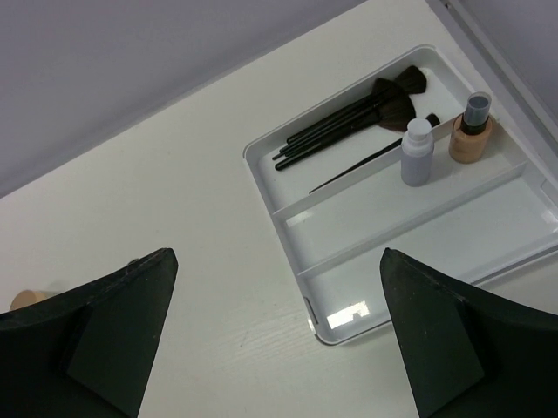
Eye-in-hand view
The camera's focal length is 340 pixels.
Prompt: Can you tell whether the tan bottle @ (473, 126) is broader than 0.6 inches?
A: Yes B: No
Response: A

